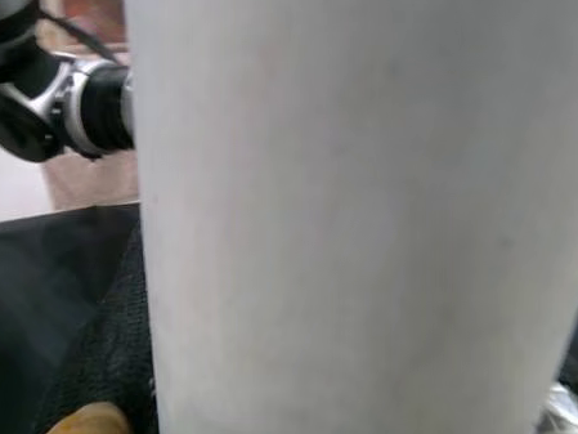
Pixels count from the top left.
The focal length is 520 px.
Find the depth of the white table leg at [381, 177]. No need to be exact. 4 cm.
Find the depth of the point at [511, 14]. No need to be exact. 4 cm.
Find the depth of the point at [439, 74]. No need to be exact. 4 cm.
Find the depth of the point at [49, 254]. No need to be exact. 36 cm.
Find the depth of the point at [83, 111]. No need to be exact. 32 cm.
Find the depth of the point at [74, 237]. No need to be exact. 38 cm.
